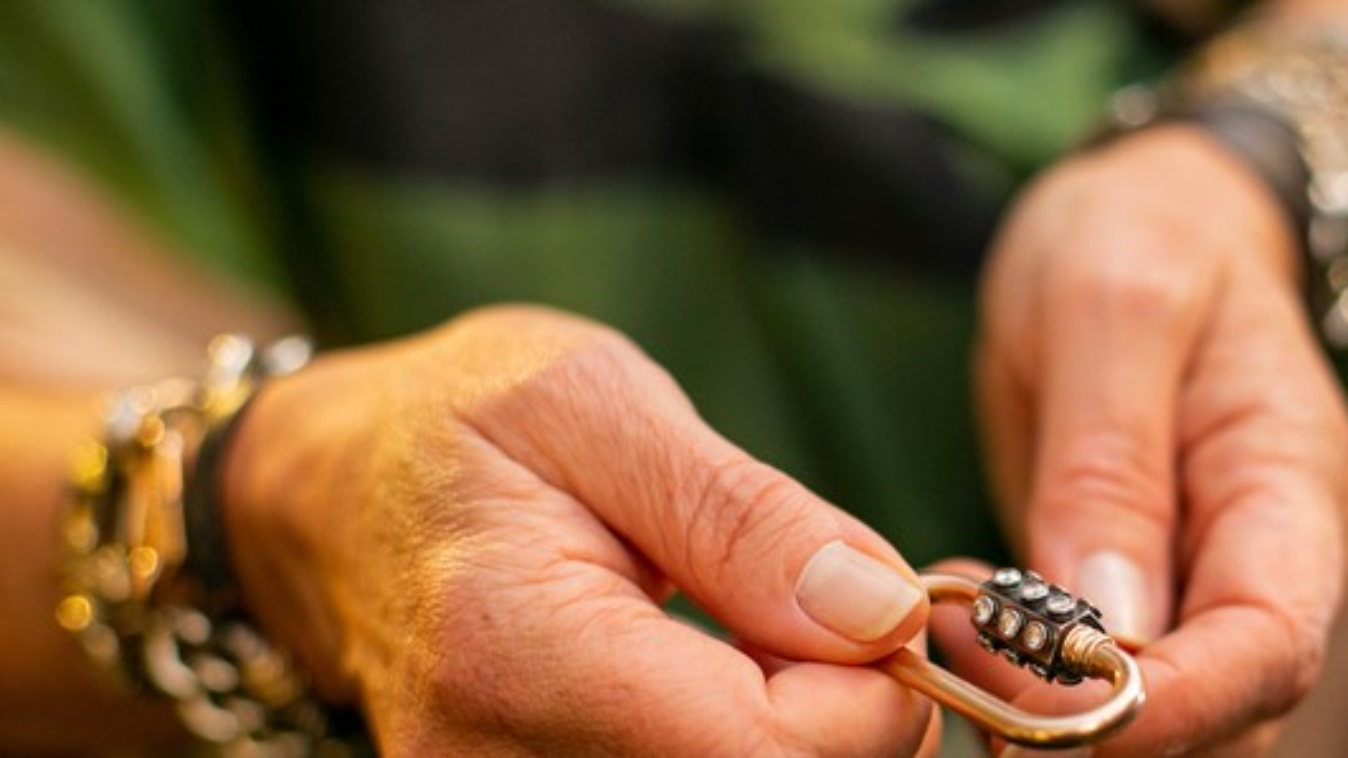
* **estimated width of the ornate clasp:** 1.7 cm.
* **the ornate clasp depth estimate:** 27.0 cm.
